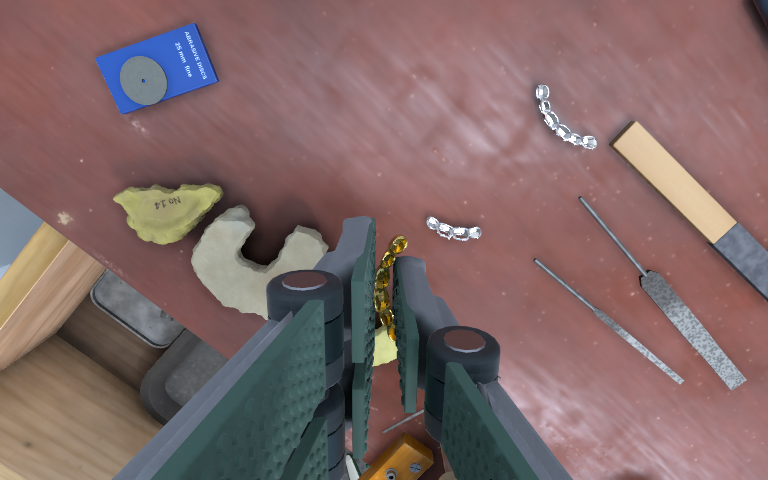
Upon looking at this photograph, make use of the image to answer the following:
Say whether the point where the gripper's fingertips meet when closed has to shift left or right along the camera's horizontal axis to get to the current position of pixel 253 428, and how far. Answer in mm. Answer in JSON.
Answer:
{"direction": "left", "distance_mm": 22}

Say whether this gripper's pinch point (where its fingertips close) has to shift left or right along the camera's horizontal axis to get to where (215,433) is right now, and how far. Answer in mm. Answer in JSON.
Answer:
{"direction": "left", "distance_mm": 25}

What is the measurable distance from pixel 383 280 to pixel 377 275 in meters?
0.010

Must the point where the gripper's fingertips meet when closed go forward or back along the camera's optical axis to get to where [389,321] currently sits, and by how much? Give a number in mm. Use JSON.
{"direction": "forward", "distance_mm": 21}

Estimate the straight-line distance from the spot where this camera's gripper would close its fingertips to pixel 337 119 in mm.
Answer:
126

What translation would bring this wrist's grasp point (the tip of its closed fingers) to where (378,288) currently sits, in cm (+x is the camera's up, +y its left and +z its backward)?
(0.5, 0.2, -1.3)

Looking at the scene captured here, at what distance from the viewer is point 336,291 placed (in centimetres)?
11.3

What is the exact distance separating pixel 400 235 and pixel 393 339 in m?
0.047

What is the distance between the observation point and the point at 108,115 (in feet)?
0.826

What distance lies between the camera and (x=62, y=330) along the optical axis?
46.9 cm

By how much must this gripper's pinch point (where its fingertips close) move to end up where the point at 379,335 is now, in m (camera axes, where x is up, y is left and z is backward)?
(-0.032, 0.003, -0.096)

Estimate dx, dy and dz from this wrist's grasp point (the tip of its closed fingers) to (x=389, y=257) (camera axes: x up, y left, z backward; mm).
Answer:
(18, -2, -16)

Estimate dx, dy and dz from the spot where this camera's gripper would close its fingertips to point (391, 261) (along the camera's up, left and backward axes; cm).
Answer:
(1.7, -0.3, -1.3)

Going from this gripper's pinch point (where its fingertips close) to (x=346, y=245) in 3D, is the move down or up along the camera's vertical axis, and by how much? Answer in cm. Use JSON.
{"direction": "up", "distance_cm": 2.4}

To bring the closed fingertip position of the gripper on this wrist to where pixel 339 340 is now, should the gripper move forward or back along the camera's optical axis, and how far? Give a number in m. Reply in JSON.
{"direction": "back", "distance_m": 0.056}

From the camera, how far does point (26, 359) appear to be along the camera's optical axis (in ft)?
1.404

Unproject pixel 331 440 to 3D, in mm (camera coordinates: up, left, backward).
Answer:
(-55, 14, -123)

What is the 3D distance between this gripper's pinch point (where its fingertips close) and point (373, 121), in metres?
0.123

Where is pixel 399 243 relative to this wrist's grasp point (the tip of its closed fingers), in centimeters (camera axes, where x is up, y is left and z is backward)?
(2.4, -0.6, -1.4)
